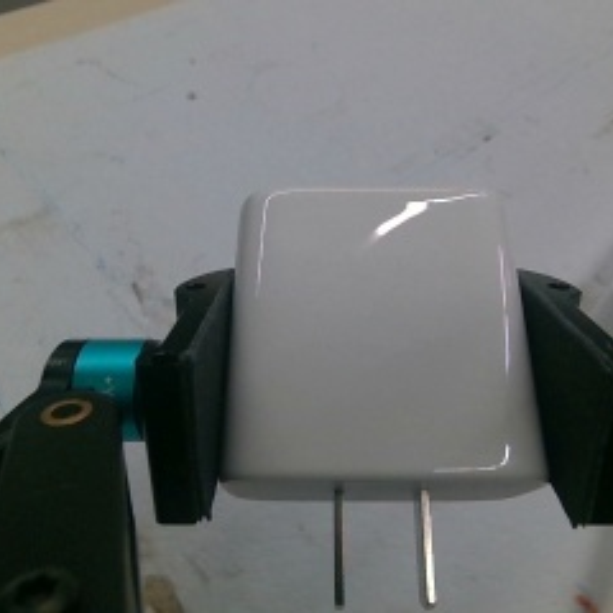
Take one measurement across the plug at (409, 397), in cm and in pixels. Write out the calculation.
Real size ~ 5.1 cm
Edges: (228, 397), (532, 397)
Size in pixels = 532 - 228 = 304 px
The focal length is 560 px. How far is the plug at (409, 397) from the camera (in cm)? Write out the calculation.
Depth = focal length * real size / size in pixels = 560 * 5.1 / 304 = 9.4 cm
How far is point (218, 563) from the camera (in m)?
0.15
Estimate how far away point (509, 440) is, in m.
0.09
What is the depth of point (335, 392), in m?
0.09
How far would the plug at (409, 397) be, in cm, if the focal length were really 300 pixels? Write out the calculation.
Depth = focal length * real size / size in pixels = 300 * 5.1 / 304 = 5.0 cm
